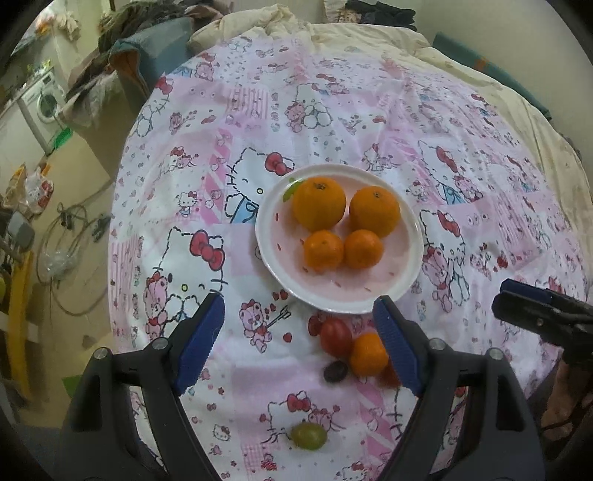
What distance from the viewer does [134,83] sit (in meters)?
0.26

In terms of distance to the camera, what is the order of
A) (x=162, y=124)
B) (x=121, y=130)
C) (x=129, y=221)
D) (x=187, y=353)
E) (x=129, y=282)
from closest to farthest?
(x=187, y=353)
(x=129, y=282)
(x=129, y=221)
(x=162, y=124)
(x=121, y=130)

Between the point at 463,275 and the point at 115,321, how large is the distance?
0.48 m

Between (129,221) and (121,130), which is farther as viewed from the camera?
(121,130)

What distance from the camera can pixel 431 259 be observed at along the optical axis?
0.818ft

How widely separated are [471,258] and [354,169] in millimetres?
222

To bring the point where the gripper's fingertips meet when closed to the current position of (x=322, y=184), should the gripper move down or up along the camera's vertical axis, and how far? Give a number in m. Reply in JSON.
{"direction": "up", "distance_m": 0.092}

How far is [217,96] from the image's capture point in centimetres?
35.7

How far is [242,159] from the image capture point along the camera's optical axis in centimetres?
30.6

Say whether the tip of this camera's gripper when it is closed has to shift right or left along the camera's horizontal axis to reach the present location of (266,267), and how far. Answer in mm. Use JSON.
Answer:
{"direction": "left", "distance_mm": 33}

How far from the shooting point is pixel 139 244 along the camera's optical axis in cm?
23.0

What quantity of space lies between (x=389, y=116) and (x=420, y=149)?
101 millimetres

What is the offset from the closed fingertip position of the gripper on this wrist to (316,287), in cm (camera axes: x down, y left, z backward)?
(1.7, -1.9, -10.4)

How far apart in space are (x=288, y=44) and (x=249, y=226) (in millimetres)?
572

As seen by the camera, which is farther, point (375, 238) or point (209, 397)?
point (375, 238)

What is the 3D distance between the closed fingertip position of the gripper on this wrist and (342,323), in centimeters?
9.7

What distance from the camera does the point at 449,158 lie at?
1.135 ft

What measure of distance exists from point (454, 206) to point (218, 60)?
554mm

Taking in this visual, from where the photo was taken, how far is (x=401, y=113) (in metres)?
0.41

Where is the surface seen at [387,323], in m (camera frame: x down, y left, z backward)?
(0.040, -0.041, -0.094)

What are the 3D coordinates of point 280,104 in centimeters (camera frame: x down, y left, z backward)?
(-25.4, 3.4, -38.3)

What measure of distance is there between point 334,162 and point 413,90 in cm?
35.0

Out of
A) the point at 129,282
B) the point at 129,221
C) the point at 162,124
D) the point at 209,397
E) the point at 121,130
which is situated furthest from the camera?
the point at 121,130

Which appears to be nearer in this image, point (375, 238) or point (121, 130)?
point (375, 238)

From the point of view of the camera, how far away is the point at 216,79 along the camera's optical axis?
36.0 cm

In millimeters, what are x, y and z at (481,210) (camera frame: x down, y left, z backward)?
(-46, -314, -295)

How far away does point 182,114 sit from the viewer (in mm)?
332
